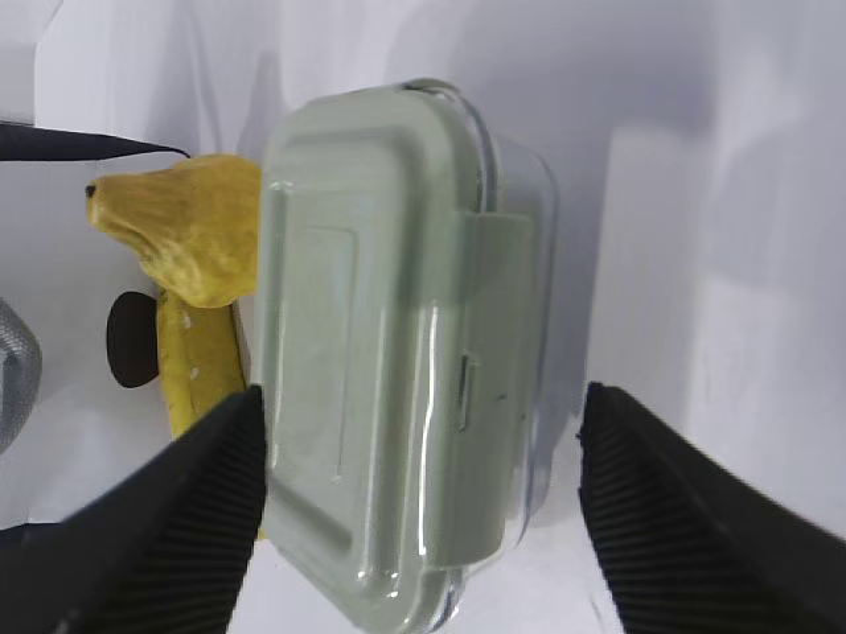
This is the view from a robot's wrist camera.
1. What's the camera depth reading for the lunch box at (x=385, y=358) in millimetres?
157
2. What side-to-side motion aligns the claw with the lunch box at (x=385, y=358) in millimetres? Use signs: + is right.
-8
